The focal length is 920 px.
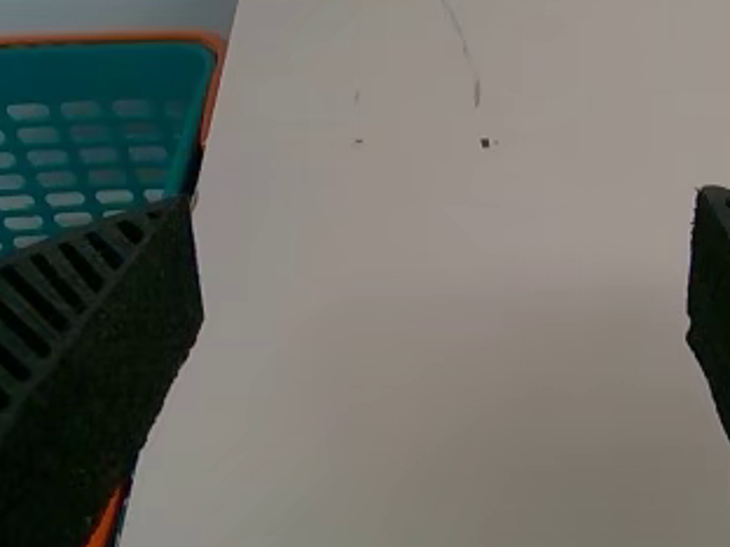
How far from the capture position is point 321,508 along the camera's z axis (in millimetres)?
323

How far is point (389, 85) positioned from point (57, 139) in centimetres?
27.3

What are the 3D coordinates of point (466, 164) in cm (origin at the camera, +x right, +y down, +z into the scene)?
(4.7, -5.0, 41.3)

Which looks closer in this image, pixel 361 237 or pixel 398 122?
pixel 361 237

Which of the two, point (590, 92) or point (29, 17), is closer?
point (590, 92)

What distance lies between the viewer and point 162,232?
128 millimetres

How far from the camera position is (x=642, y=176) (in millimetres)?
397

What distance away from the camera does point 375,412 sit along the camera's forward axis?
0.34m

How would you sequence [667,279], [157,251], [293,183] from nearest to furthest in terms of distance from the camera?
[157,251]
[667,279]
[293,183]

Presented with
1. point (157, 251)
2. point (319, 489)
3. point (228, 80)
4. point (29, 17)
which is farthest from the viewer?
point (29, 17)

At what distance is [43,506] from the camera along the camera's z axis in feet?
0.33

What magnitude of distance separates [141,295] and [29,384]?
0.03m

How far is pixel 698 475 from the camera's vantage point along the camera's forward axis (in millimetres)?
311

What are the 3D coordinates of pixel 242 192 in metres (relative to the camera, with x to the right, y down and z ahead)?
(-0.053, -0.036, 0.418)

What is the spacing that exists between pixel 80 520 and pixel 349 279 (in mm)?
274

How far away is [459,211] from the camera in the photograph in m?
0.40

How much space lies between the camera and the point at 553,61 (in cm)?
45.1

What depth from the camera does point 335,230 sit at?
0.40 meters

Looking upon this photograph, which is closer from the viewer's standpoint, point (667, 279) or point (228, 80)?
point (667, 279)

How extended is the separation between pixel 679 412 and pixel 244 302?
176 mm

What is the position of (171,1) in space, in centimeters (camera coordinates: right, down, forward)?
(-14.0, -20.0, 68.3)

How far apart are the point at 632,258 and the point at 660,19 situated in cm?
16.6

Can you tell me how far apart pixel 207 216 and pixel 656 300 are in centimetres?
19.6
